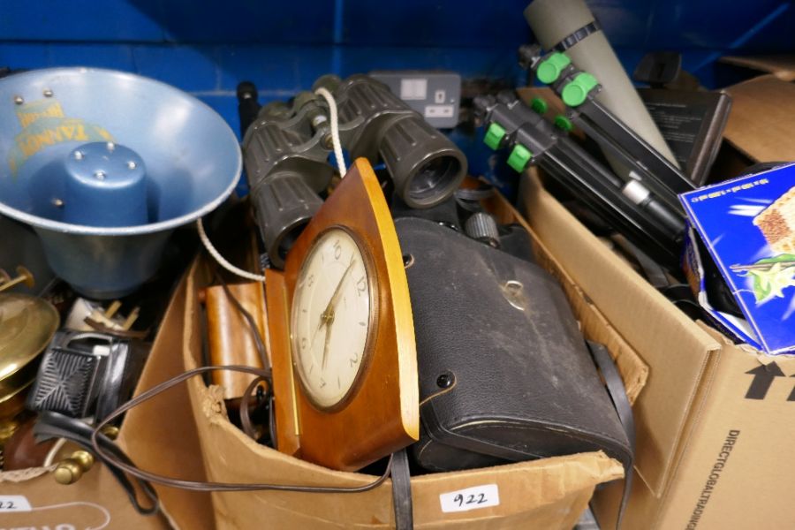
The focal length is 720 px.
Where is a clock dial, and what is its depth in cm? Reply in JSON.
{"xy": [332, 317], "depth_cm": 49.4}
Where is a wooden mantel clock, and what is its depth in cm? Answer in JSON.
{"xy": [344, 333], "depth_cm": 47.5}
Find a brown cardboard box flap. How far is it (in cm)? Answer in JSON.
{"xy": [625, 320], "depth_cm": 60.6}
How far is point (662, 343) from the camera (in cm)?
55.8
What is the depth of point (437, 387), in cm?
48.4
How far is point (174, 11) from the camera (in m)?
0.753
